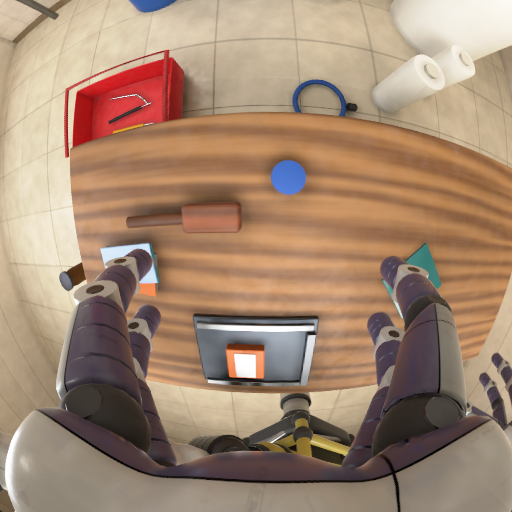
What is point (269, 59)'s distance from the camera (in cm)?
88.7

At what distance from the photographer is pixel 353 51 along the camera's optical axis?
2.708 feet

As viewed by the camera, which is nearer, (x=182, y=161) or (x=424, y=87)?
(x=182, y=161)

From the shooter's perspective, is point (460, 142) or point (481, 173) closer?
point (481, 173)

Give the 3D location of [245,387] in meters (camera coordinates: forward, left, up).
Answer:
(0.524, 0.027, -0.344)

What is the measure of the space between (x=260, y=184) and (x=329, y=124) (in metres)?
0.163

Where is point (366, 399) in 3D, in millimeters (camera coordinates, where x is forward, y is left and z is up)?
(1607, -1007, -1308)

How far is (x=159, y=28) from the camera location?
2.630 ft

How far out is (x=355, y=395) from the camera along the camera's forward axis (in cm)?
158.4

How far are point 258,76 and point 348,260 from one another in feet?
3.582

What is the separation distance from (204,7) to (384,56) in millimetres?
1127

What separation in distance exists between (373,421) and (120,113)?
5.124 ft

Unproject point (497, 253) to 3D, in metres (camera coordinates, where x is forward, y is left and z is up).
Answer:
(0.373, -0.674, 0.007)

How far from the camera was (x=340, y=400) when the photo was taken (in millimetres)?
1606

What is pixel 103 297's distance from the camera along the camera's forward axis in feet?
0.315

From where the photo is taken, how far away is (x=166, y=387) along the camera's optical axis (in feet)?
5.409

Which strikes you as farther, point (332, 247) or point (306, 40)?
point (306, 40)

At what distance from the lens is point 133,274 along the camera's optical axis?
14.8cm

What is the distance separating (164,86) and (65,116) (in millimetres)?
656

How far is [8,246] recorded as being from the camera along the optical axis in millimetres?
1333

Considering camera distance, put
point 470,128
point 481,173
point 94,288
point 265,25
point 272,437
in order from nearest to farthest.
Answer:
point 94,288 < point 481,173 < point 272,437 < point 265,25 < point 470,128

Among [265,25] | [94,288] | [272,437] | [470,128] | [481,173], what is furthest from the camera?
[470,128]

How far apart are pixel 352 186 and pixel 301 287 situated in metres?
0.211
